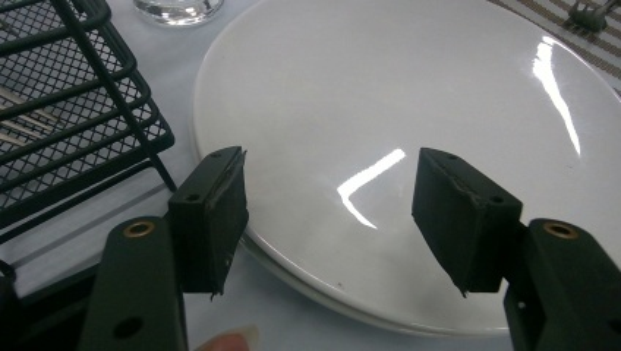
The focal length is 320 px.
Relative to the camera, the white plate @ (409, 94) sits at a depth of 17.4 centimetres.
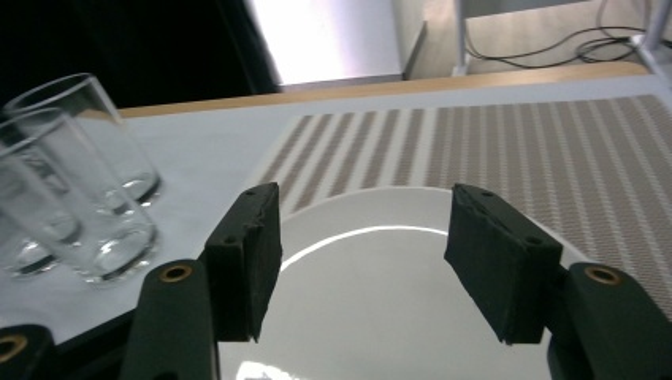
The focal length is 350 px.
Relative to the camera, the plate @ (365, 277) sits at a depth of 19.3 centimetres.
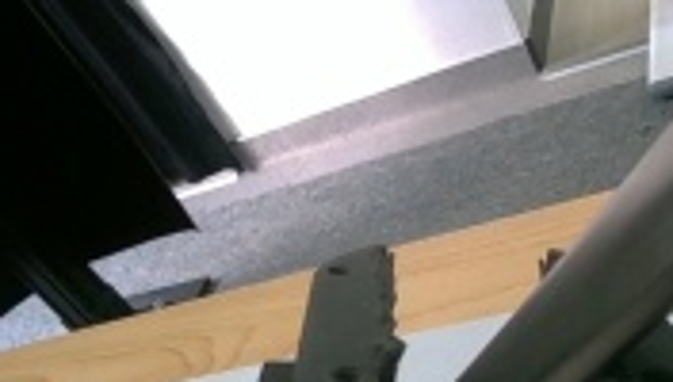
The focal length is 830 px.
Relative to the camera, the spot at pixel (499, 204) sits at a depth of 141.1 centimetres.
